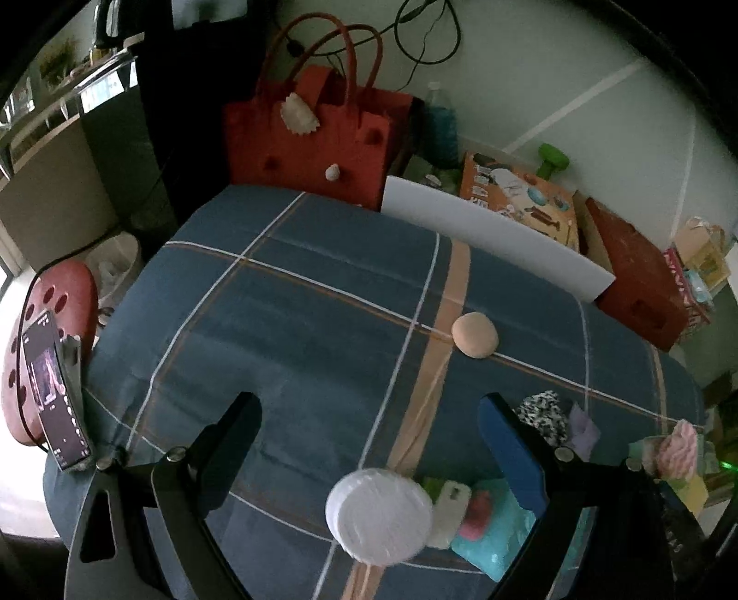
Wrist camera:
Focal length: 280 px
[request] Looking at this photo, what's the depth of the spot at <218, 231>? Tell me briefly.
[reply] Looking through the camera, the spot at <218, 231> is about 315 mm away.
[request] What's the depth to the spot at <532, 306>? Tell me briefly.
[reply] The spot at <532, 306> has a depth from the camera of 317 mm.
[request] Please verify whether the lens is less than 700 mm from the spot at <567, 205>. True or false?
[reply] True.
[request] Is the spot at <422, 423> in excess of 100 mm from the lens? True or false?
[reply] True.
[request] Estimate the depth separation of the spot at <395, 182> relative to the spot at <303, 411>. Tell me briefly.
[reply] Relative to the spot at <303, 411>, the spot at <395, 182> is further back by 145 mm.
